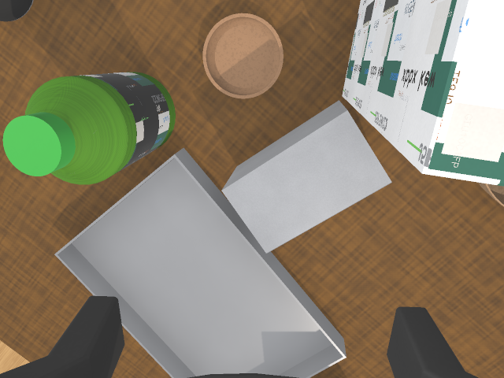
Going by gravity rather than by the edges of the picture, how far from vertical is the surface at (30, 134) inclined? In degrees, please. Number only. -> 90
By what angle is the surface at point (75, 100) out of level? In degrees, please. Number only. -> 55
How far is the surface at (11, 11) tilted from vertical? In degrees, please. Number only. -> 0
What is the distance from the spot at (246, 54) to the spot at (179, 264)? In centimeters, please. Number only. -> 18.3
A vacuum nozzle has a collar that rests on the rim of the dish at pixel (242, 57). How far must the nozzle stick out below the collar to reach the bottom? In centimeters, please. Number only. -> 0.9
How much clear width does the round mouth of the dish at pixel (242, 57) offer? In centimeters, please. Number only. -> 5.3
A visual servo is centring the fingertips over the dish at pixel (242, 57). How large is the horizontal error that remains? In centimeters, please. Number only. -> 8.7
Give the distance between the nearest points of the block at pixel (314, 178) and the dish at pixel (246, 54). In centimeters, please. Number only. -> 3.5
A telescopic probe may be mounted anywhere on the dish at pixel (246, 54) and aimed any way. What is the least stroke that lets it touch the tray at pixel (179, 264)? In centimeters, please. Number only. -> 5.6
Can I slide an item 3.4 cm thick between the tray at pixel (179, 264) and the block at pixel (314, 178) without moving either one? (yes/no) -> no
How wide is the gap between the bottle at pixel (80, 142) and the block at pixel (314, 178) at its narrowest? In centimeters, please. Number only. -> 5.8
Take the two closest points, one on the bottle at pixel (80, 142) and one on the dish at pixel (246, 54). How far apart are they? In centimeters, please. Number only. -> 3.5
